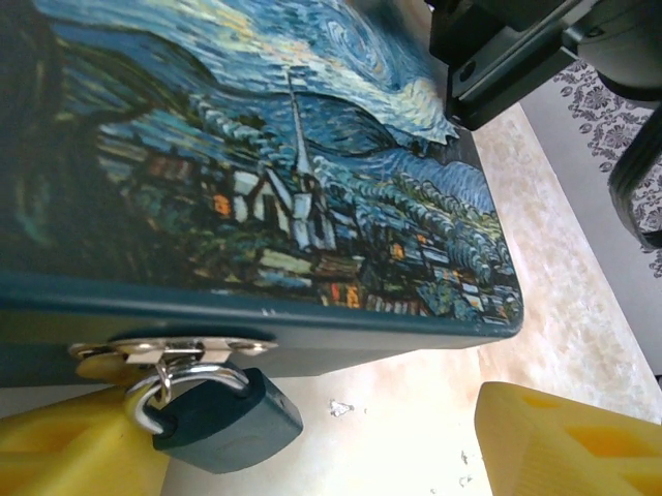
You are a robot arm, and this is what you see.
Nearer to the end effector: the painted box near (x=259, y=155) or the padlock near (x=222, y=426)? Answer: the padlock
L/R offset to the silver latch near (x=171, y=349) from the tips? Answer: left by 2.1 centimetres
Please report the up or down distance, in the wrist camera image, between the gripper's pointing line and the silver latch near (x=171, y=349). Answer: up by 3.6 centimetres
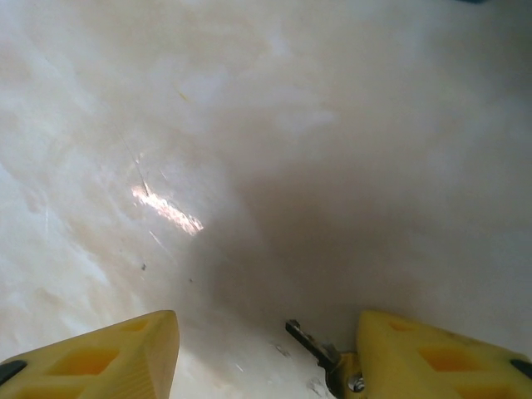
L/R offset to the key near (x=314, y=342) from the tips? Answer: right by 1.4 centimetres
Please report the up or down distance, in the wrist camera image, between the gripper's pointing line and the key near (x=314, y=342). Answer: down by 0.8 centimetres
